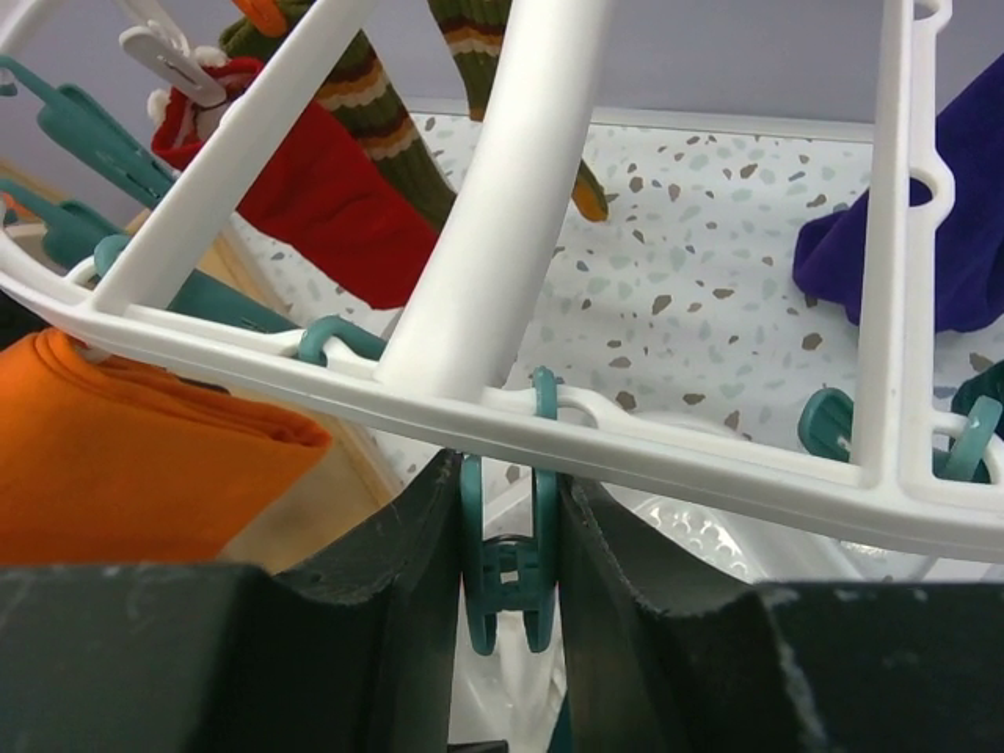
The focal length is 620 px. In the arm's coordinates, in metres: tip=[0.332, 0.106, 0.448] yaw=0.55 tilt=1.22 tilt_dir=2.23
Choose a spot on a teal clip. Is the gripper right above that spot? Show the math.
Teal clip: pixel (509, 573)
Spot straight below the gripper: (508, 460)
Error right in the picture ~ 0.006 m
Error up in the picture ~ -0.027 m
Picture right, in the arm's axes = (cos(yaw), sin(yaw)) = (cos(0.55), sin(0.55)) = (0.853, 0.523)
Picture up, in the arm's axes = (-sin(yaw), cos(yaw)) = (-0.523, 0.853)
Move = error right * picture right + error up * picture up = 0.006 * (0.853, 0.523) + (-0.027) * (-0.523, 0.853) = (0.019, -0.020) m
Goal = tip + move = (0.332, 0.106) + (0.019, -0.020) = (0.351, 0.086) m
Length of the move = sqrt(0.019**2 + (-0.020)**2) = 0.028 m
Lined up (within 0.02 m)? 0.028 >= 0.02, so no
